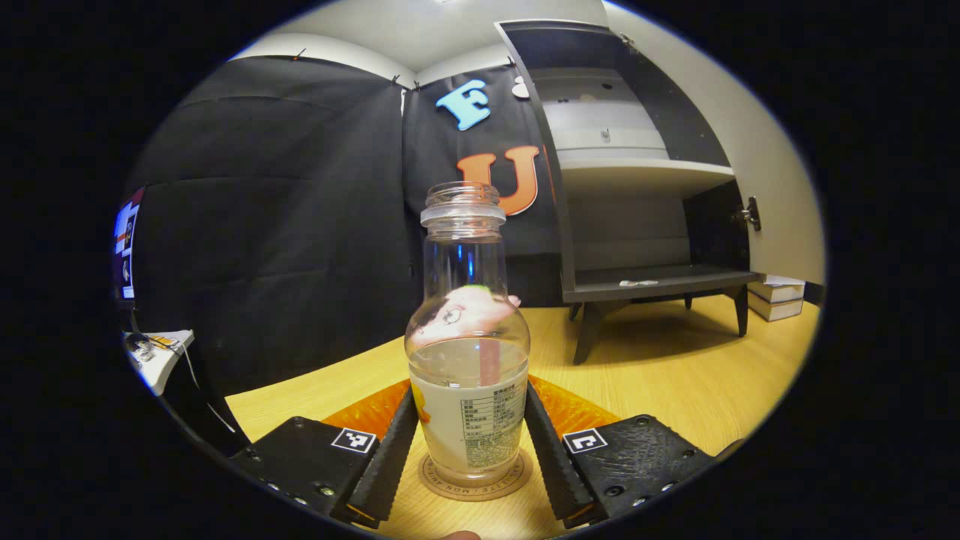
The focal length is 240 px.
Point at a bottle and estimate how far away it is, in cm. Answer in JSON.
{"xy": [468, 332], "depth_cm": 9.4}
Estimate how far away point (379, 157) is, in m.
0.768
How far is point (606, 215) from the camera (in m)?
0.464
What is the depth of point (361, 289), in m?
0.739
